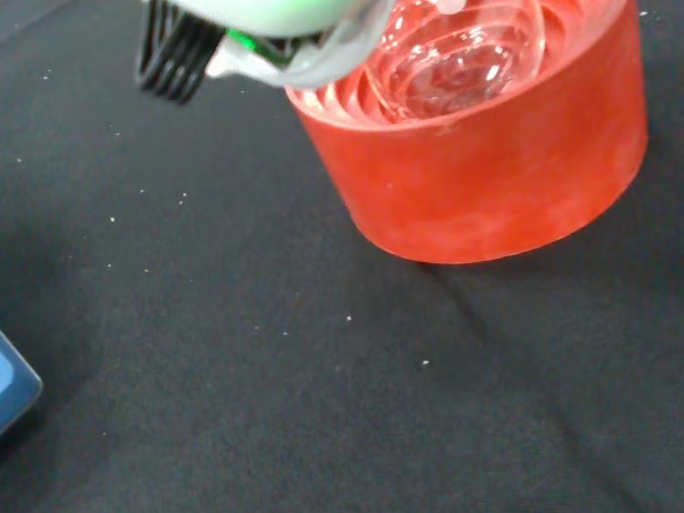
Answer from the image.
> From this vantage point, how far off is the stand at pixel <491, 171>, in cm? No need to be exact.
approx. 16 cm
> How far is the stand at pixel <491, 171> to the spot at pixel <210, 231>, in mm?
approx. 114 mm
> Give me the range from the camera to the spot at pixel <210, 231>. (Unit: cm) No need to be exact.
approx. 24 cm
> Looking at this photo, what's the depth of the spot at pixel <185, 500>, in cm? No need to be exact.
approx. 17 cm
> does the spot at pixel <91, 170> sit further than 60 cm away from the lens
no
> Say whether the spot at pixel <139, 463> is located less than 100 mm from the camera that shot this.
no
